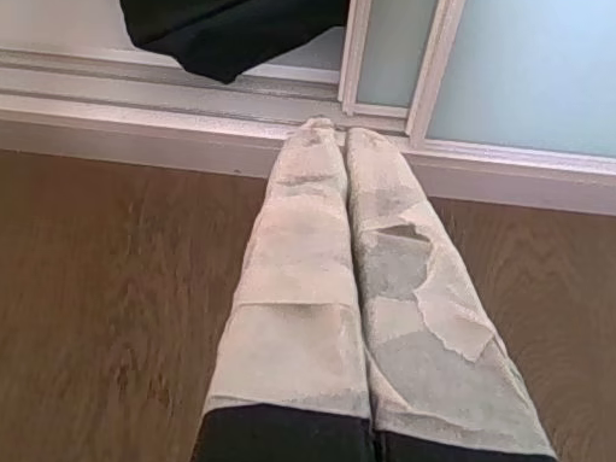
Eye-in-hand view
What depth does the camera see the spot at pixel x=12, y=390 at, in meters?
0.764
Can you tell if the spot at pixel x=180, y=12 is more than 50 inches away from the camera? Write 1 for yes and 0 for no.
0
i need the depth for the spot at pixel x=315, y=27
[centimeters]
80.8
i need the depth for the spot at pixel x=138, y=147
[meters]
0.895
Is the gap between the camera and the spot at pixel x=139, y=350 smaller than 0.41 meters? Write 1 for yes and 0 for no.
0
